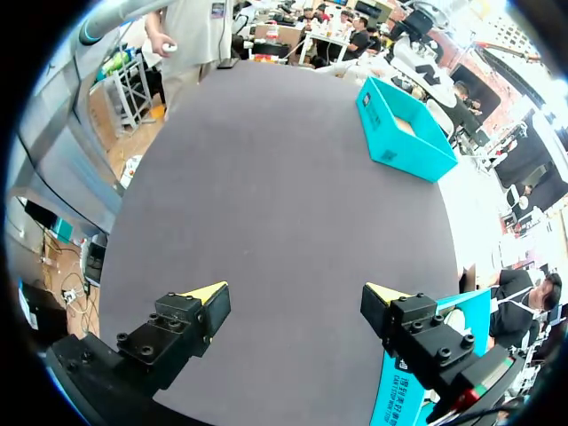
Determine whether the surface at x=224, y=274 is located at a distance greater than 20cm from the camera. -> Yes.
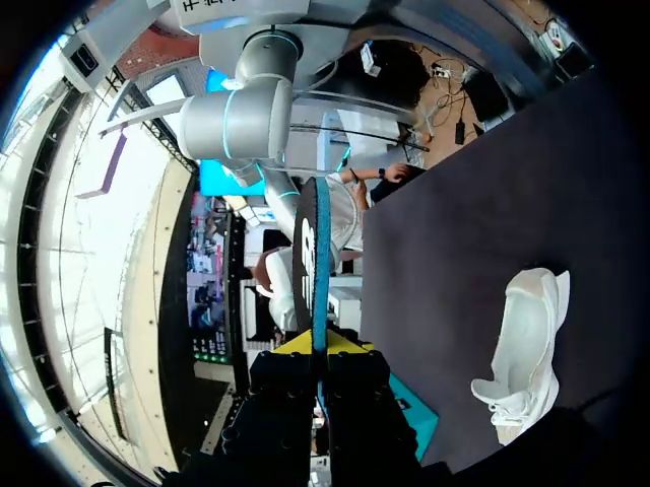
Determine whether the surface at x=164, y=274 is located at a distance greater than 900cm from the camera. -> No.
